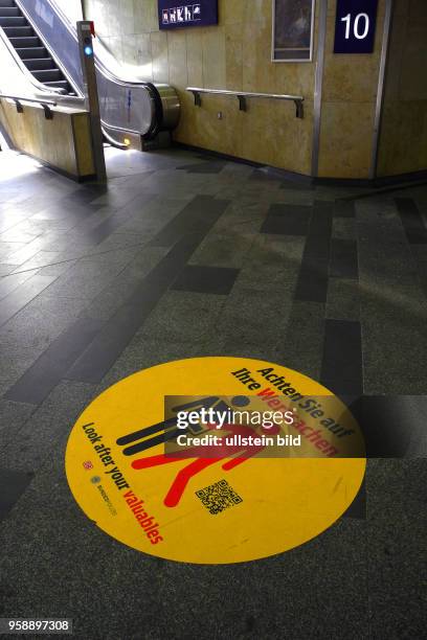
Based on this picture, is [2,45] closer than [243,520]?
No

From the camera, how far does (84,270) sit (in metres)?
4.98

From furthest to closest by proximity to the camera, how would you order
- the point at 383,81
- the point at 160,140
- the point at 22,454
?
the point at 160,140 → the point at 383,81 → the point at 22,454

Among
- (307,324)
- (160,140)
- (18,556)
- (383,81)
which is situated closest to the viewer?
(18,556)

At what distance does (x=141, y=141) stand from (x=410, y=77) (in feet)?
16.3

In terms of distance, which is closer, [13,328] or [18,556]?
[18,556]

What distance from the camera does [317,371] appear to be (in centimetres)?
334

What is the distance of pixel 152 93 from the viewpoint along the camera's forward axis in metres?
9.52

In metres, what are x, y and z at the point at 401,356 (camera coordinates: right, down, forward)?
(1.24, 0.24, 3.50)

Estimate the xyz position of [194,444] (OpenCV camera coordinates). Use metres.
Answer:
(-0.10, 0.64, 2.71)

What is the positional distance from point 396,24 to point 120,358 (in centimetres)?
566

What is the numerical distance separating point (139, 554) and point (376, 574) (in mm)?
939

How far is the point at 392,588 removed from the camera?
202 centimetres

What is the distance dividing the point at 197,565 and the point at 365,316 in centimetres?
246

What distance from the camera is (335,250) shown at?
5.30m

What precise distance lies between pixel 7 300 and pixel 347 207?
4.22 meters

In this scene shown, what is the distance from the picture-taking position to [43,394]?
10.4 ft

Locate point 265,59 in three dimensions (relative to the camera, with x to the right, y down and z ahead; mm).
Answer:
(745, -3754, 7641)

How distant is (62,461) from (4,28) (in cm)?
1243

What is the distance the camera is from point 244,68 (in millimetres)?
8070

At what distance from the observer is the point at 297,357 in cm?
349

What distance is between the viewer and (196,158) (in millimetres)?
9430
